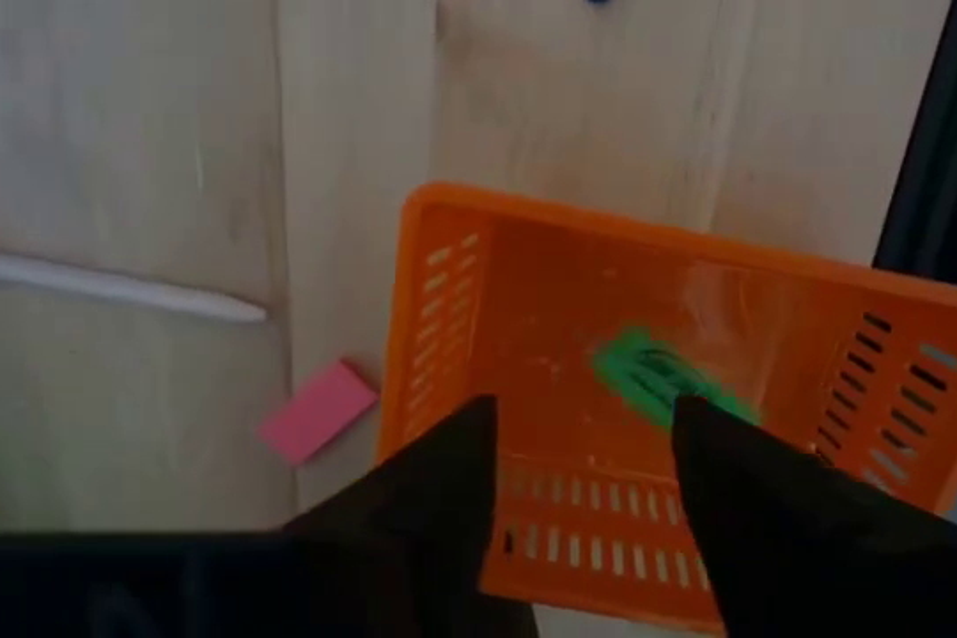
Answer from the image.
- Answer true or false: the green eraser at pixel (645, 373) is to the right of the pink eraser at pixel (334, 397).
- True.
- Suppose something hits the green eraser at pixel (645, 373) on the side next to the pink eraser at pixel (334, 397). Does the green eraser at pixel (645, 373) move left or right in the image?
- Right.
